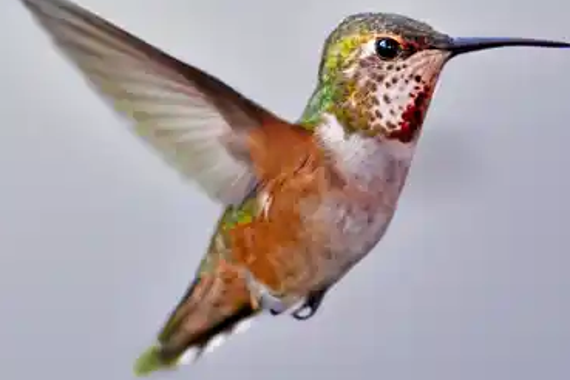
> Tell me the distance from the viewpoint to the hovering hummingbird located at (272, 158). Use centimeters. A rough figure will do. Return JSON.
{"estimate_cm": 30}
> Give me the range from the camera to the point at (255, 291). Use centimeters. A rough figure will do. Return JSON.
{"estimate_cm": 31}
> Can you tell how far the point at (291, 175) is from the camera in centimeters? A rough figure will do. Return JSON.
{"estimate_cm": 30}
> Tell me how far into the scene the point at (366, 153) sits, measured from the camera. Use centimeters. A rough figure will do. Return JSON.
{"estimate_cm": 29}
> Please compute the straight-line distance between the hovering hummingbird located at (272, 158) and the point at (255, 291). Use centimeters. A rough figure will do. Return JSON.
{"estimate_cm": 2}
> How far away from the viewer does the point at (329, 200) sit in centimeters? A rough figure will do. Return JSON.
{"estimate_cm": 29}
